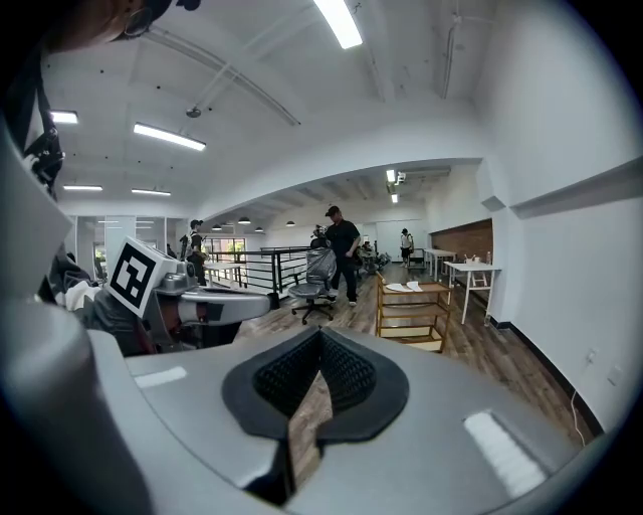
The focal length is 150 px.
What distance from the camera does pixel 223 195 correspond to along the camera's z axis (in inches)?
144.45

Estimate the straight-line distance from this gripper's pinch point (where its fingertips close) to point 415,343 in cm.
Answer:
162.9

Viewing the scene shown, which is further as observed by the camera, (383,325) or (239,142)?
(239,142)

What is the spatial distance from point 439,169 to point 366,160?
2.604 meters

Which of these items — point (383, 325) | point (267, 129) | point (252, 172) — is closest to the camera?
point (383, 325)

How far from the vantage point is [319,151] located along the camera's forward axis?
2228 millimetres

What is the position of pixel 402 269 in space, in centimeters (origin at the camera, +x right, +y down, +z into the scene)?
(312.3, 68.0, 550.2)

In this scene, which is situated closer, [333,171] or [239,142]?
[333,171]

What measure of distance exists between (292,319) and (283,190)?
2235 mm

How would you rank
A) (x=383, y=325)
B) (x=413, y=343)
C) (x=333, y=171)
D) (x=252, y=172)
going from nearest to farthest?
1. (x=413, y=343)
2. (x=383, y=325)
3. (x=333, y=171)
4. (x=252, y=172)

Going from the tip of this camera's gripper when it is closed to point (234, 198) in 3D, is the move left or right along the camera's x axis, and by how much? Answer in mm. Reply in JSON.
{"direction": "left", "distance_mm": 2191}

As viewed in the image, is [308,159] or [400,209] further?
[400,209]

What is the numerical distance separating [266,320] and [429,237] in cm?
620.4

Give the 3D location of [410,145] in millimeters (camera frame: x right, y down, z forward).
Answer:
(1158, -1398, 1590)

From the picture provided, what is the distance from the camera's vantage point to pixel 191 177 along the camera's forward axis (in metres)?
3.889

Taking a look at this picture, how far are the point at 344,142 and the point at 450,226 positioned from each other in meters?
3.425

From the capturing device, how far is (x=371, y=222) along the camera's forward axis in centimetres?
626.4

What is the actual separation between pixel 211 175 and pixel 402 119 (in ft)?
17.861

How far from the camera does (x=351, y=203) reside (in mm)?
6624

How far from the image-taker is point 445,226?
3658mm

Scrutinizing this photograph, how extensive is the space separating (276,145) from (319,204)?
130.18 inches

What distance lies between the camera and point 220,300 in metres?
0.140

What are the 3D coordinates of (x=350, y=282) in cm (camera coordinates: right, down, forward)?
(48.7, 53.4, 260.0)

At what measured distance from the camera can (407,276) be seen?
4.400 m

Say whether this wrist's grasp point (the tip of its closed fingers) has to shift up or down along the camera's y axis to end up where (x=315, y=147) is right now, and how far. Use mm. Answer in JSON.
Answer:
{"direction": "up", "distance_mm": 1807}

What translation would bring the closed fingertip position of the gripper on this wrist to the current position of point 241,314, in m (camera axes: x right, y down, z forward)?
(-0.082, 0.016, 0.043)

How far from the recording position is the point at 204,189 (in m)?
4.360
